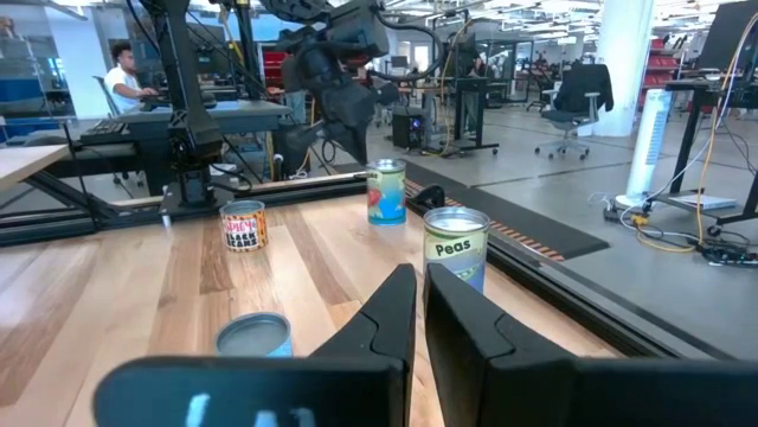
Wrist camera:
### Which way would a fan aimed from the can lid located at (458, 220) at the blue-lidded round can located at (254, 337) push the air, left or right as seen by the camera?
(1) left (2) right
1

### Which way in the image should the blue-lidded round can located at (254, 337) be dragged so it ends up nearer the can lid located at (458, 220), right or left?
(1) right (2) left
1

